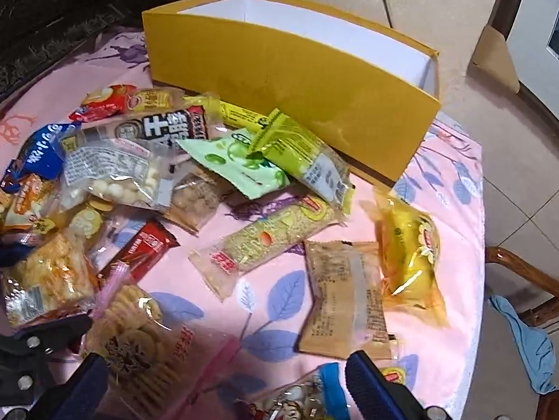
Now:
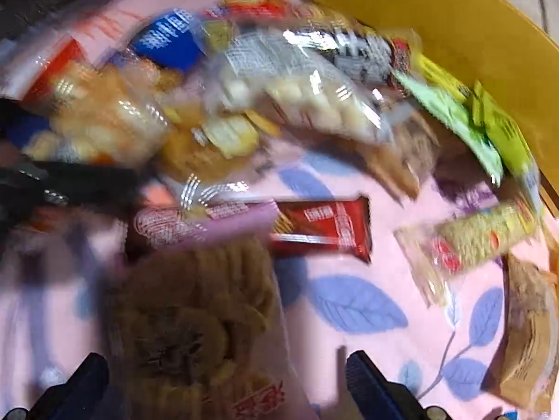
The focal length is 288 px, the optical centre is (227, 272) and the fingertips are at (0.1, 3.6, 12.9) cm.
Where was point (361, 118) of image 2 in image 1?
[143, 194]
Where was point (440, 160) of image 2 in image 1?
[227, 192]
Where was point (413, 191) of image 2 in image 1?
[194, 227]
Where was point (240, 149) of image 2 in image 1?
[94, 229]
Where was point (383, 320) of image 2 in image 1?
[181, 316]
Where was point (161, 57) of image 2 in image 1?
[40, 170]
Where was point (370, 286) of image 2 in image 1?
[170, 296]
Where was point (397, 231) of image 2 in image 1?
[191, 255]
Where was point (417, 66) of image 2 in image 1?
[216, 119]
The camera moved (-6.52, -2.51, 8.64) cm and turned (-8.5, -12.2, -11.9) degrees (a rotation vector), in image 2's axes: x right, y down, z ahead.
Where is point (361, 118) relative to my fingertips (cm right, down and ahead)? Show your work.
Same point in image 1: (143, 194)
Lens distortion: too large to triangulate
Depth ~ 11.5 cm
Right of the camera ~ 6.6 cm
Down from the camera ~ -7.6 cm
From the fingertips = (right, down, depth) - fingertips = (6.6, -7.6, 11.5) - (0.1, 3.6, 12.9) = (6.5, -11.2, -1.4) cm
If I closed now, would that point be between the fingertips? no
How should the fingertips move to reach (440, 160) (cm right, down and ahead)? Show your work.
Same point in image 1: (227, 192)
Lens distortion: too large to triangulate
Depth ~ 11.9 cm
Right of the camera ~ 12.0 cm
Down from the camera ~ -6.3 cm
From the fingertips = (right, down, depth) - fingertips = (12.0, -6.3, 11.9) - (0.1, 3.6, 12.9) = (11.9, -9.9, -1.0) cm
If I closed now, would that point be between the fingertips? no
